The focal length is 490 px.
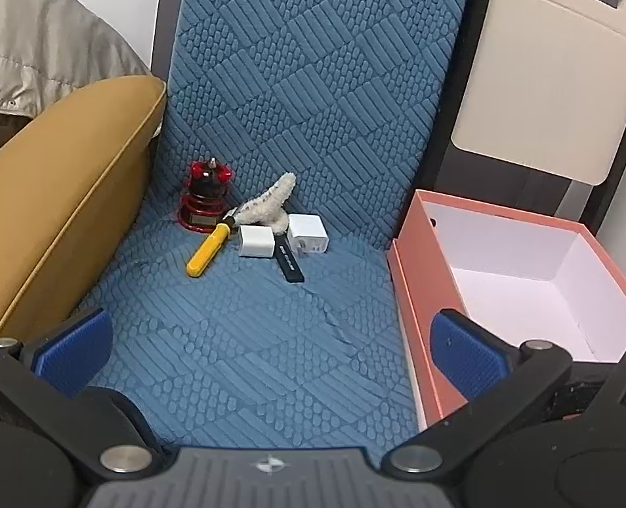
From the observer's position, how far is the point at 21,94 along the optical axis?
57.3 centimetres

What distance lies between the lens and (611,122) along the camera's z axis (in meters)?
0.639

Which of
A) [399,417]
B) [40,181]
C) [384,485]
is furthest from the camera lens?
[399,417]

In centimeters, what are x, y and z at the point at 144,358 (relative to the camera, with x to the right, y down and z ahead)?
(-16.0, 10.3, 44.9)

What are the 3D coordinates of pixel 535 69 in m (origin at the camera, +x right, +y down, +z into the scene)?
(0.308, -0.243, 0.589)

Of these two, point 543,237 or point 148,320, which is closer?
point 148,320

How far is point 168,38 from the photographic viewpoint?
0.811 meters

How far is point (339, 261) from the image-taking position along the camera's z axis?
0.669 m

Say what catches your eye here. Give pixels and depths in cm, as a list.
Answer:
- black stick (290, 259): 63.7 cm
- yellow pen-like stick (208, 250): 59.0 cm
- empty pink box (524, 273): 73.5 cm
- mustard armrest cushion (11, 260): 30.9 cm
- red toy (205, 200): 64.7 cm
- blue chair seat (247, 345): 50.7 cm

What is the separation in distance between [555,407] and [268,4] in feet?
1.913

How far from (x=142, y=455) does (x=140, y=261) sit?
20.72 inches

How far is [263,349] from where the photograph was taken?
50.8 cm

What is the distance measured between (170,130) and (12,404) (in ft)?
1.998

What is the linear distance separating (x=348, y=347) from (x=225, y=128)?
32.6cm

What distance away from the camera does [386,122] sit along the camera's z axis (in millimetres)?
625

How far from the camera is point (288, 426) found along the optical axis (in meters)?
0.434

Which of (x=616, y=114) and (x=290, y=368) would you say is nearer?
(x=290, y=368)

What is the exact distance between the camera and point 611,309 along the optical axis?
60.6 cm
